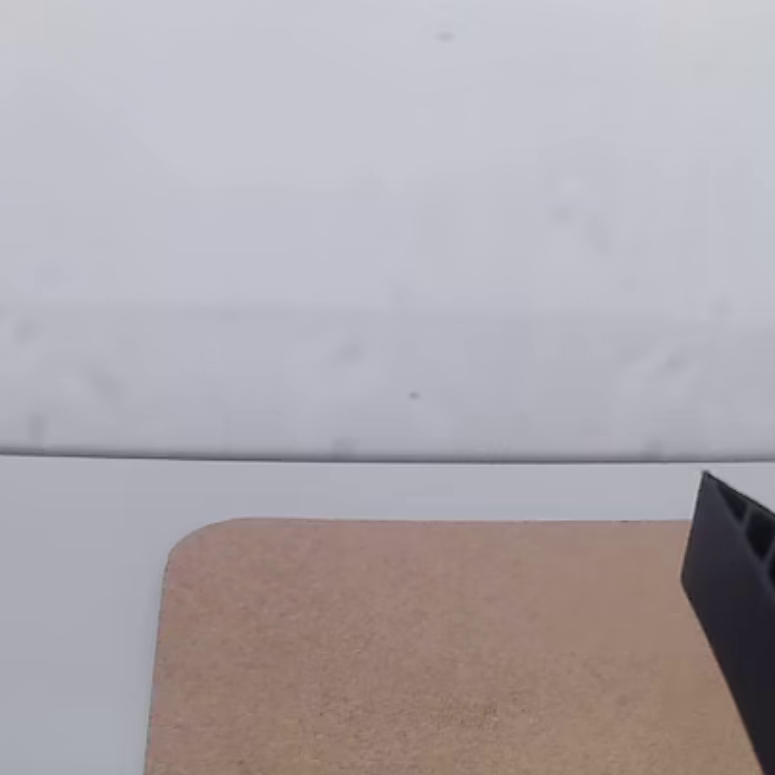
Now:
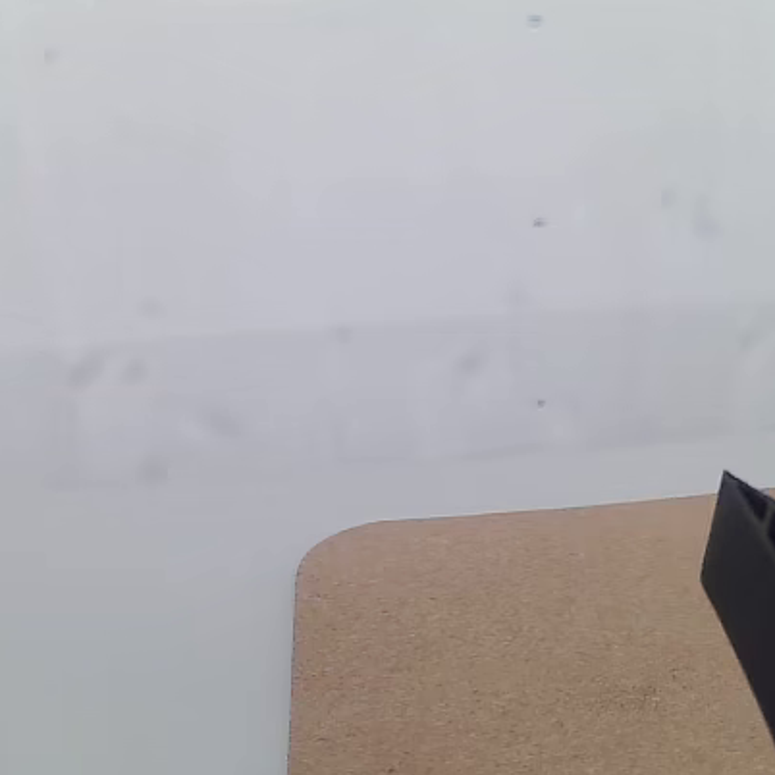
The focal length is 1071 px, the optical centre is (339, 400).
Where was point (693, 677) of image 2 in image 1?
[532, 701]
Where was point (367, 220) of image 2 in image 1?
[264, 210]
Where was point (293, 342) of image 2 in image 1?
[181, 318]
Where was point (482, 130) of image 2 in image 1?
[388, 134]
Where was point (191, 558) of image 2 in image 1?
[68, 536]
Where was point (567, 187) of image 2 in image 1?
[464, 197]
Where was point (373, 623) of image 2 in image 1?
[233, 618]
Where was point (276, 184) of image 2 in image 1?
[180, 166]
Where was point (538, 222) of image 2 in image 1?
[432, 227]
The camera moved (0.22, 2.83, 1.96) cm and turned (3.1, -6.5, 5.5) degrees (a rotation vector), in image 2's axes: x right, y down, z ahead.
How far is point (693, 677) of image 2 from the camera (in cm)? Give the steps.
In image 1: (532, 701)
Lens distortion: too large to triangulate
Estimated depth ≈ 37.3 cm
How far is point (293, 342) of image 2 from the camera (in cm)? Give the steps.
In image 1: (181, 318)
Lens distortion: small
Corrected for the turn = (181, 318) rotated by (-3.1, 6.5, -5.5) degrees = (299, 386)
Shift in y = 386 − 342 = 44 px
Pixels from centre = 386 − 400 = -14 px
Depth = (focal length × move down − pixels from centre × move ahead) ÷ shift = (1071 × 2.83 − (-14) × 1.96) ÷ 44 = (3030.93 − (-27.44)) ÷ 44 = 3058.37 ÷ 44 = 69.5 cm
